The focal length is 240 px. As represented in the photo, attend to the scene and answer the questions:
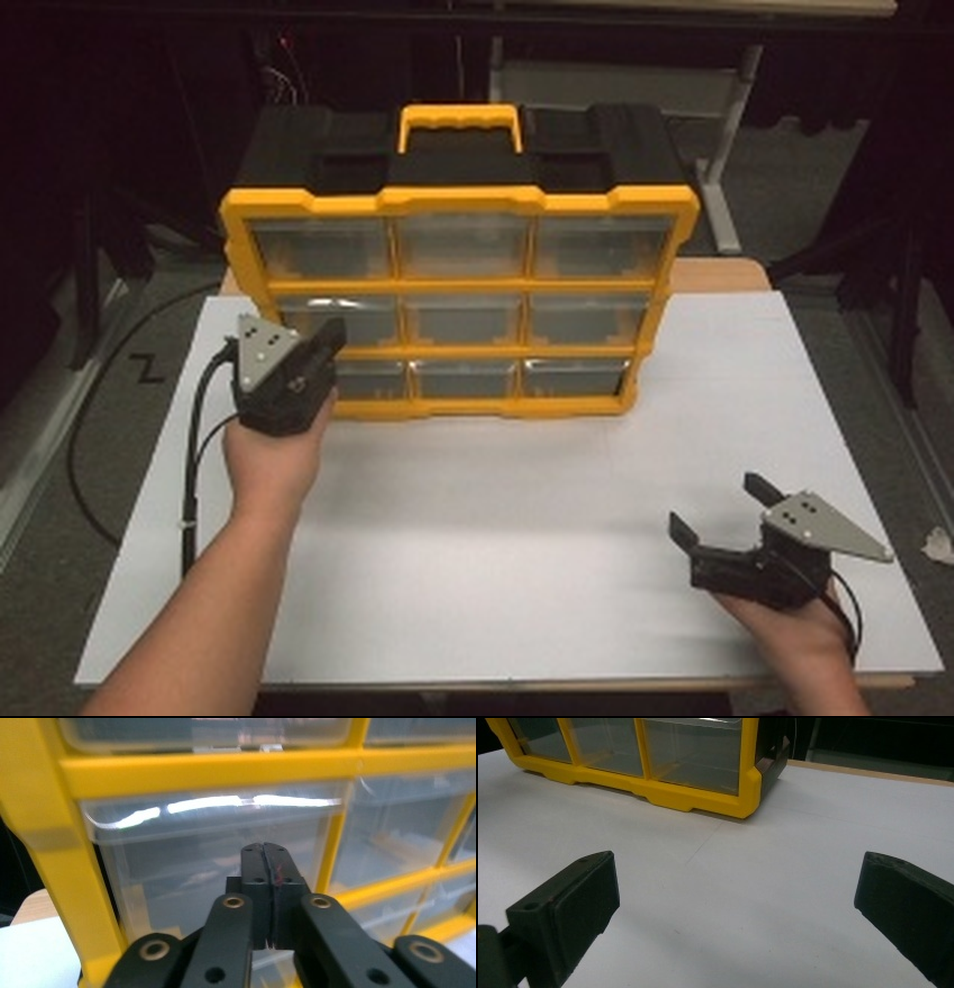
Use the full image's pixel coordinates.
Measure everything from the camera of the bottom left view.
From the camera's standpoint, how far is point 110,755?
0.266ft

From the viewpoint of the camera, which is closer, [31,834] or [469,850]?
[31,834]

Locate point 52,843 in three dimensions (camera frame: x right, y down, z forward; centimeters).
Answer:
(-6.0, -0.3, 7.8)

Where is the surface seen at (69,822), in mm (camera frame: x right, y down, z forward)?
(-53, -10, 76)

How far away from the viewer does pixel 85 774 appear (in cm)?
7.5

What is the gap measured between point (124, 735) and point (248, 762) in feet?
0.144

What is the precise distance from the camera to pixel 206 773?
8.9 centimetres

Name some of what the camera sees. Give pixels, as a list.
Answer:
- clear drawer (214, 864)

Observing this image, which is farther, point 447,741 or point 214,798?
point 447,741

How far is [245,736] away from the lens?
96mm

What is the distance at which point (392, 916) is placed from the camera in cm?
20.8

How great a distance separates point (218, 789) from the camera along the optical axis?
0.095 m

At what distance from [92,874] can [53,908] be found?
0.323 m

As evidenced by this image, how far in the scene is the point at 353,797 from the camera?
0.125 m

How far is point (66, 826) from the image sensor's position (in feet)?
0.252

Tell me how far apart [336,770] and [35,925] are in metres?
0.370

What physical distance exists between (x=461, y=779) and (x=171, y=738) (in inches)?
6.75

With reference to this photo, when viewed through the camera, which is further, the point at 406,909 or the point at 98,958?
the point at 406,909
